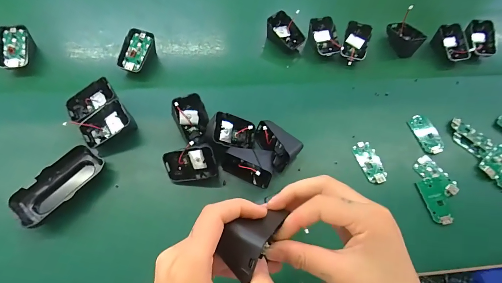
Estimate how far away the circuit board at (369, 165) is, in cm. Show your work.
Edge pixels: (358, 141), (382, 183)
Physical size ≈ 6.9 cm
Size in pixels = √((382 - 358)² + (183 - 141)²) = 48 px
Focal length ≈ 290 px
Distance from the camera = focal length × physical size / size in pixels = 290 × 6.9 / 48 = 41.7 cm
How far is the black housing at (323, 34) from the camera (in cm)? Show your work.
Edge pixels: (326, 16), (326, 56)
Physical size ≈ 7.1 cm
Size in pixels = 56 - 16 = 40 px
Distance from the camera = focal length × physical size / size in pixels = 290 × 7.1 / 40 = 51.5 cm
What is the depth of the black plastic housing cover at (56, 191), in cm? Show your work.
Edge pixels: (17, 217), (96, 154)
Physical size ≈ 13.0 cm
Size in pixels = √((96 - 17)² + (217 - 154)²) = 101 px
Distance from the camera = focal length × physical size / size in pixels = 290 × 13.0 / 101 = 37.3 cm
